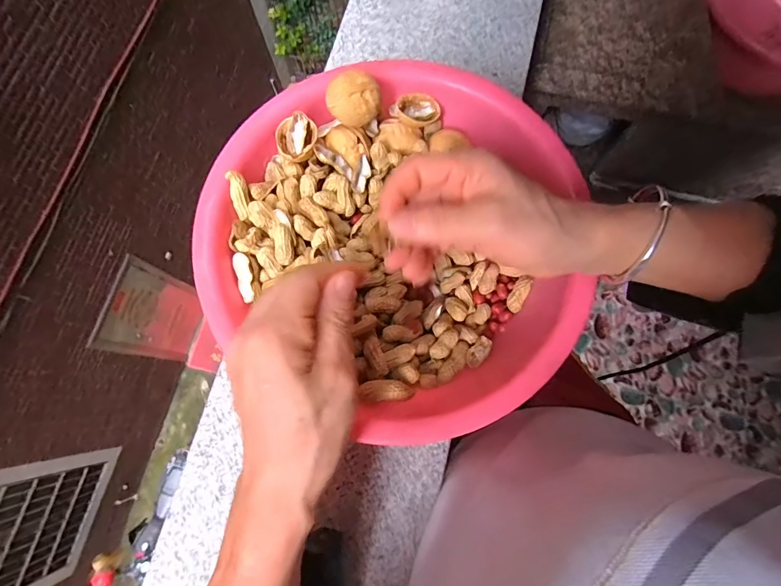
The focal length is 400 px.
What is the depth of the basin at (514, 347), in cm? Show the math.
Edges: (195, 281), (597, 281)
Physical size ≈ 29.0 cm
Size in the image = 597 − 195 = 402 px
Distance from the camera = focal length × physical size ÷ size in the image = 400 × 29.0 ÷ 402 = 28.9 cm
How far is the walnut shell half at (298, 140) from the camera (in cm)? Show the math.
Edges: (296, 111), (296, 162)
Physical size ≈ 3.8 cm
Size in the image = 162 − 111 = 51 px
Distance from the camera = focal length × physical size ÷ size in the image = 400 × 3.8 ÷ 51 = 29.8 cm
